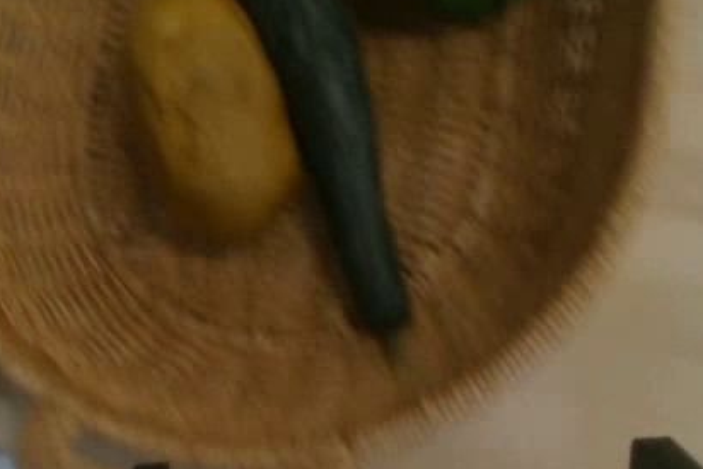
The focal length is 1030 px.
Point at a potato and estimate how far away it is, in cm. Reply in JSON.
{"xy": [203, 86], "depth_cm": 36.0}
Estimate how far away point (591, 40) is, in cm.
36.8
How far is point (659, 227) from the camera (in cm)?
38.9
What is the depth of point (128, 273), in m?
0.413
